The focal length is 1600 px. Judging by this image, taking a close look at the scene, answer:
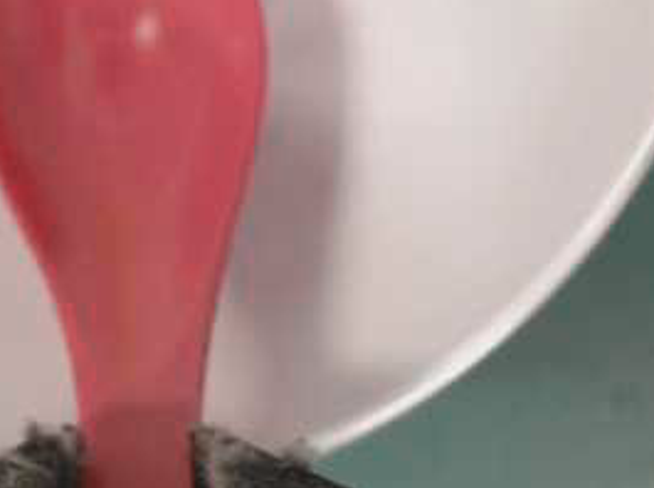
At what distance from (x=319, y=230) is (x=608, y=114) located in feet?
0.141

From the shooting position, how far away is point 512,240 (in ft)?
0.660

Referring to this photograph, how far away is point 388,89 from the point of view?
226 millimetres

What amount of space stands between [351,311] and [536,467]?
8.2 centimetres

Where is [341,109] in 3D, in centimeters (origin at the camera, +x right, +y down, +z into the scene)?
(0.2, -1.9, 22.9)

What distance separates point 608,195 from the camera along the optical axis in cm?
19.2

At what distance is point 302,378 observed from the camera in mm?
205

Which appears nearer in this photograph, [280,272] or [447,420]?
[280,272]

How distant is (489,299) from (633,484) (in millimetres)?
93

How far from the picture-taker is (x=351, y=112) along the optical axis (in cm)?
22.8

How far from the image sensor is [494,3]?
21.9 cm

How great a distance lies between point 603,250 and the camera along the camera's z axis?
0.878 ft

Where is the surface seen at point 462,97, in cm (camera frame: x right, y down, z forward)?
(1.8, -1.9, 21.8)

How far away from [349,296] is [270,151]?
0.029 metres

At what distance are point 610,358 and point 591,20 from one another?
0.084 metres

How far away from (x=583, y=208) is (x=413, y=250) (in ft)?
0.082

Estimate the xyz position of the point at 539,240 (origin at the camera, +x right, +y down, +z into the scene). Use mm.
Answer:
(25, 0, 198)

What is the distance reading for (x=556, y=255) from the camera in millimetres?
195

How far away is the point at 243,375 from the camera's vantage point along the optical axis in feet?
0.682
